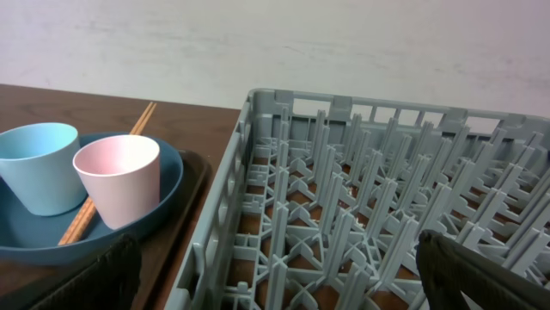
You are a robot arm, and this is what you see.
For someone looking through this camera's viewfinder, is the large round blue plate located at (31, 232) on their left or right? left
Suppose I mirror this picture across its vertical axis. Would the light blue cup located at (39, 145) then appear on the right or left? right
